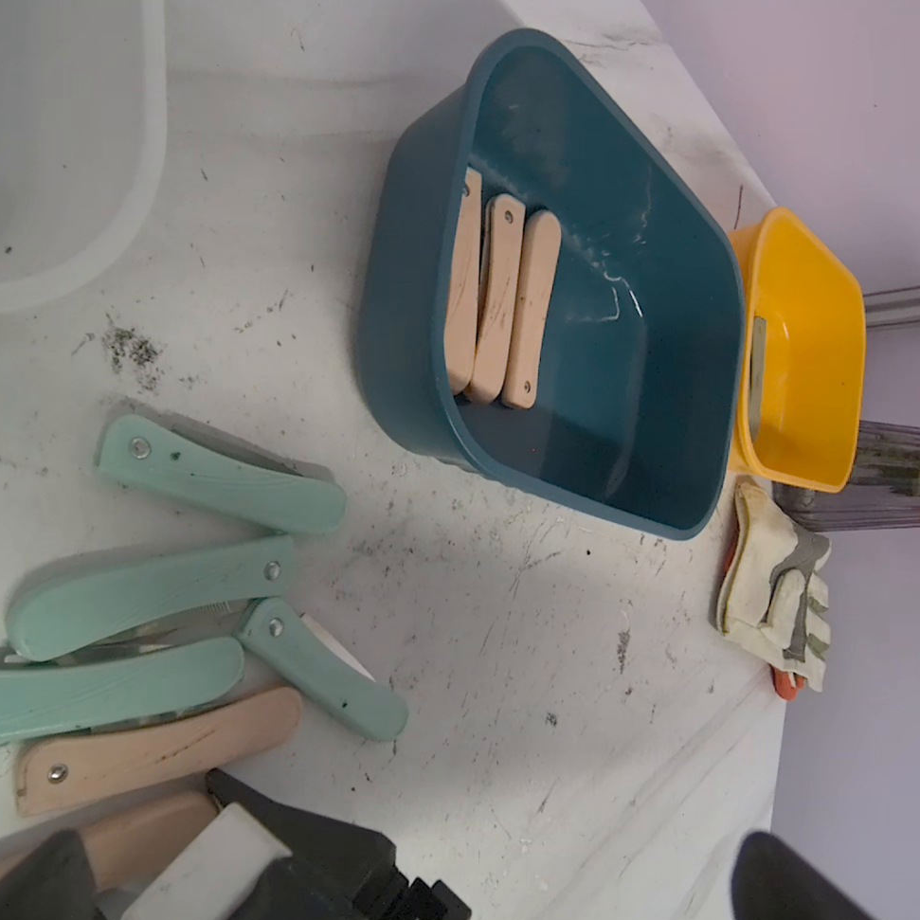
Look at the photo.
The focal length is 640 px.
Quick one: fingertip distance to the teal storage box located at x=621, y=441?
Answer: About 13.9 inches.
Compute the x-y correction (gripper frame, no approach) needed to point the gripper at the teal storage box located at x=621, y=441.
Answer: 5.1 inches to the right and 2.4 inches down.
